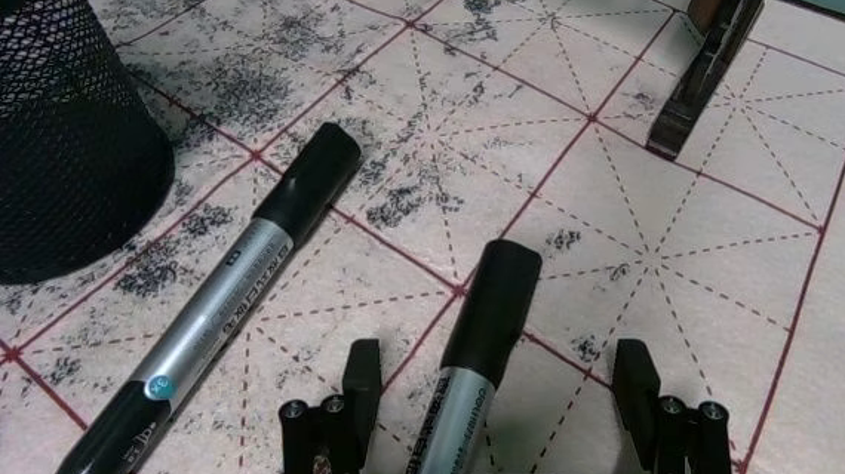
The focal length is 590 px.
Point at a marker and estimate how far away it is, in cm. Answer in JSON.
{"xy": [110, 448], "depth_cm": 15.0}
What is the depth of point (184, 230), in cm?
20.6
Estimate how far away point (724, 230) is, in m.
0.214
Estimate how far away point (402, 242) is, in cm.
20.7
